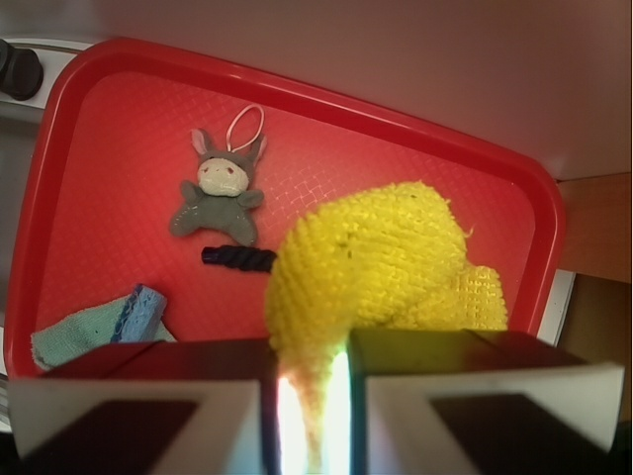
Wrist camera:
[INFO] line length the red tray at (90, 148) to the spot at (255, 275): 15.8 cm
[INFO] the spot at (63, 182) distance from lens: 23.7 cm
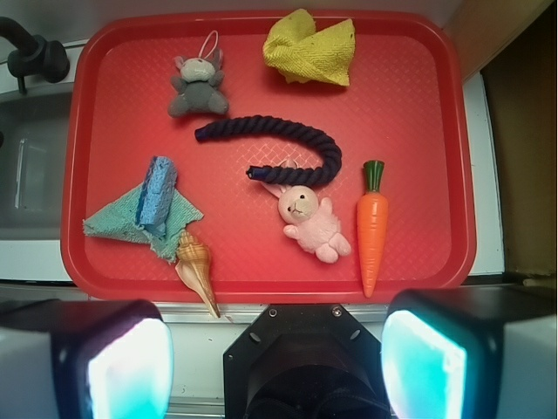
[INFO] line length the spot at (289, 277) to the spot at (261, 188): 9.2 cm
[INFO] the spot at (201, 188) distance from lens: 29.5 cm
